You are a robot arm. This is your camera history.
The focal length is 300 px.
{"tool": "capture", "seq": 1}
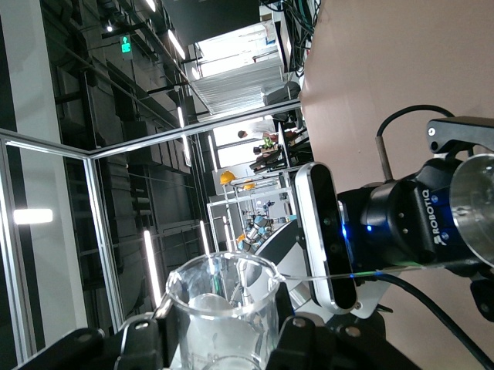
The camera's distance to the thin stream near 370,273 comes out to 25.8 centimetres.
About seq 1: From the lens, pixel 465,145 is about 20.0 centimetres away.
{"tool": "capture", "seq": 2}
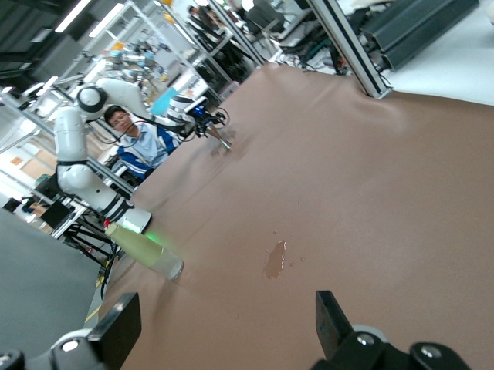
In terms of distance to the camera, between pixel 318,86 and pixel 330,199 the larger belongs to pixel 318,86.
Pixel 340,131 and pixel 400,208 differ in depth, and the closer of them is pixel 400,208.
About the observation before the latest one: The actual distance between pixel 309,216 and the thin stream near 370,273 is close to 7.3 centimetres.
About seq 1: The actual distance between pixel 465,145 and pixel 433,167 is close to 2.5 centimetres.
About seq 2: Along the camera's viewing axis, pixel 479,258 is 38.9 centimetres out.
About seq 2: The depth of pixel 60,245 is 200.0 centimetres.
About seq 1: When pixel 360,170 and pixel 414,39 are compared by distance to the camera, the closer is pixel 414,39.
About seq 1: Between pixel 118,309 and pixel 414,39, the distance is 164.0 centimetres.
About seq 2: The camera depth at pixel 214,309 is 68.1 centimetres.
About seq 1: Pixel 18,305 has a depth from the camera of 98.6 centimetres.
